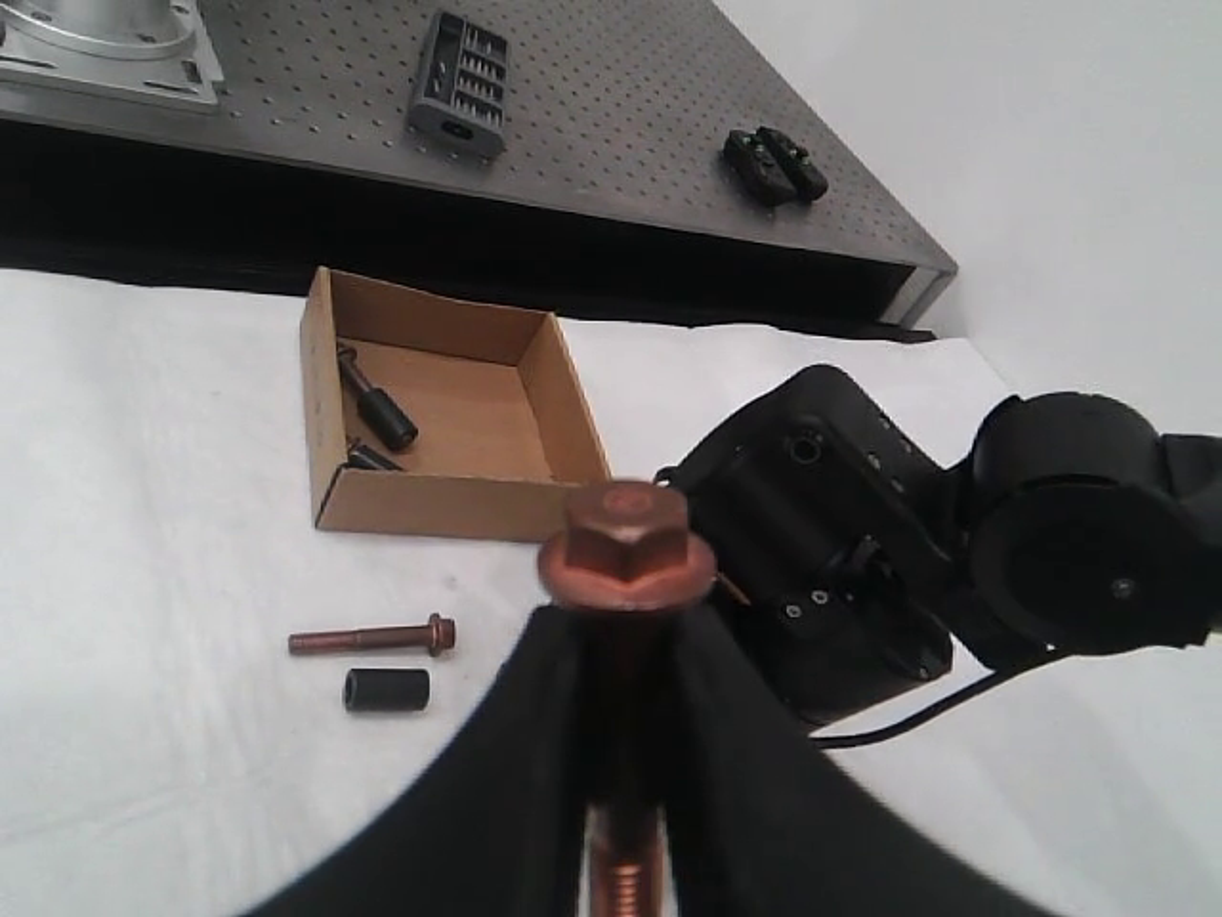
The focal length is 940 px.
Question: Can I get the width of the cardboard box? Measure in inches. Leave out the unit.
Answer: 6.2

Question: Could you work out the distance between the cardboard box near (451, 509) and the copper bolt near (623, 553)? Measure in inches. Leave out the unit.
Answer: 15.3

